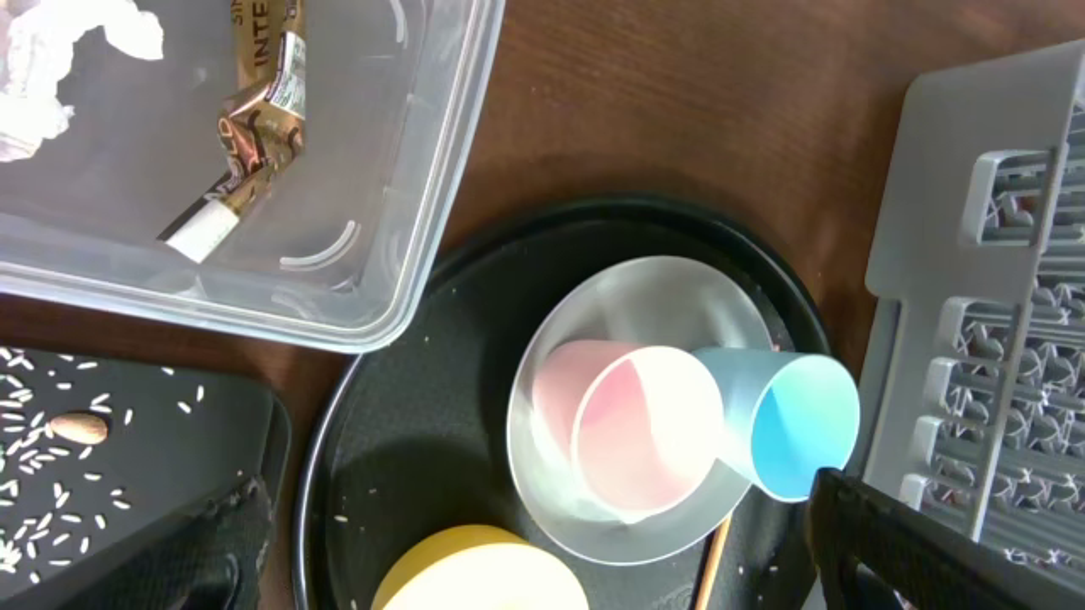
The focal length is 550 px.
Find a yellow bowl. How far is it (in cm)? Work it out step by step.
Position in the image: (472, 568)
Edges: (394, 567), (567, 567)
Apparent size = 567 - 394 = 173 px
Actual size ≈ 8.9 cm
Distance from the camera = focal length · actual size / apparent size = 550 · 8.9 / 173 = 28.3 cm
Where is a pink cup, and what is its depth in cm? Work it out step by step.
Position in the image: (631, 460)
Edges: (566, 458), (707, 370)
Apparent size = √((707 - 566)² + (458 - 370)²) = 166 px
Actual size ≈ 7.7 cm
Distance from the camera = focal length · actual size / apparent size = 550 · 7.7 / 166 = 25.5 cm
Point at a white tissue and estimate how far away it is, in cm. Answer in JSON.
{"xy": [39, 66], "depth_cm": 19.0}
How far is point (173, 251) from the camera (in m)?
0.244
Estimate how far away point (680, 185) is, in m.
0.347
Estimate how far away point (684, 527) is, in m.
0.350
